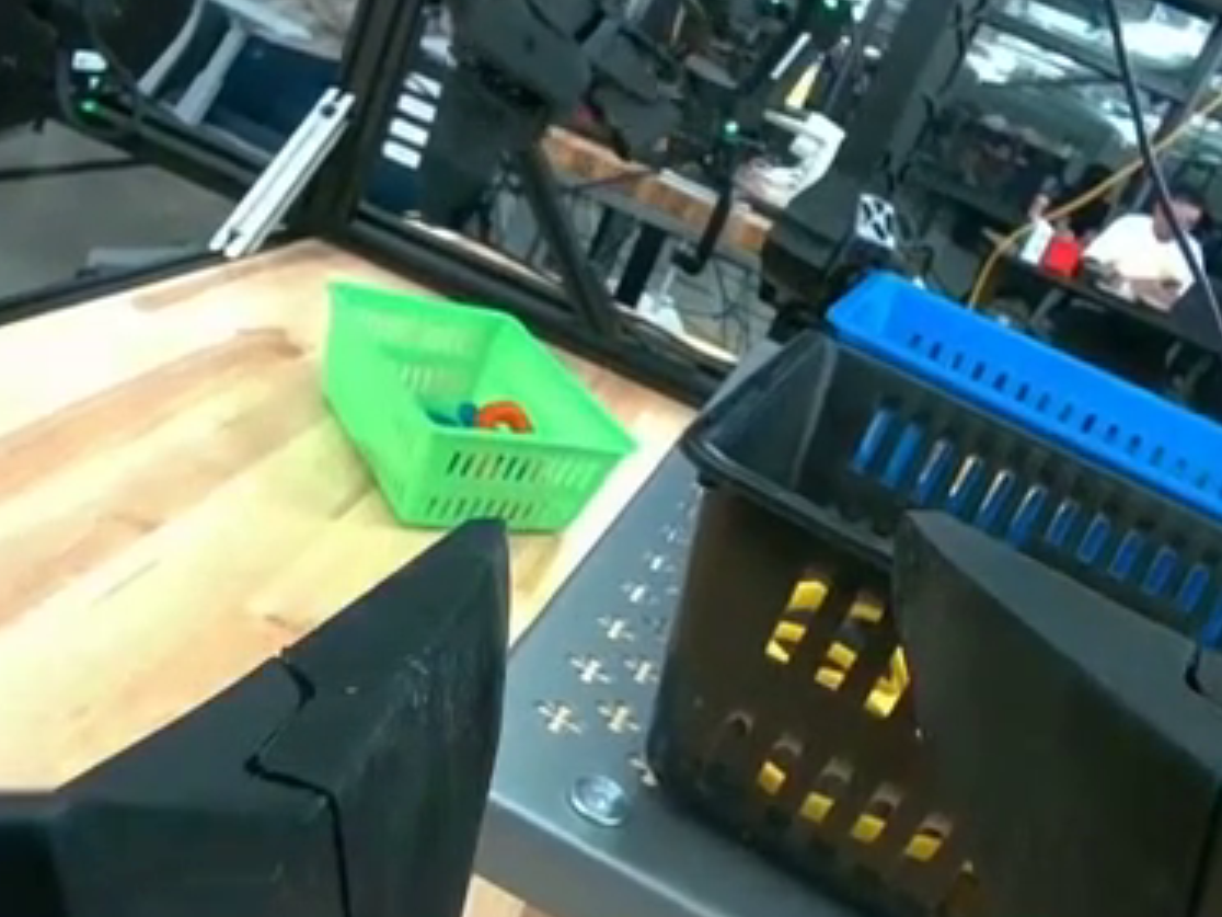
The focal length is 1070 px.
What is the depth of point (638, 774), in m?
0.16
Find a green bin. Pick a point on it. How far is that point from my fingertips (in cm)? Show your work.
Where the fingertips would meet: pixel (728, 580), depth ≈ 10.9 cm
Green bin: pixel (494, 484), depth ≈ 47.3 cm
Forward = object depth - fingertip depth = 47.3 - 10.9 = 36.4 cm
Right of the fingertips ≈ -6.8 cm
Down from the fingertips ≈ 2.0 cm
Straight-line distance = √(forward² + right² + down²) = √(36.4² + (-6.8)² + 2.0²) = 37.1 cm
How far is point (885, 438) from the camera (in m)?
0.23
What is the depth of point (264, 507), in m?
0.44
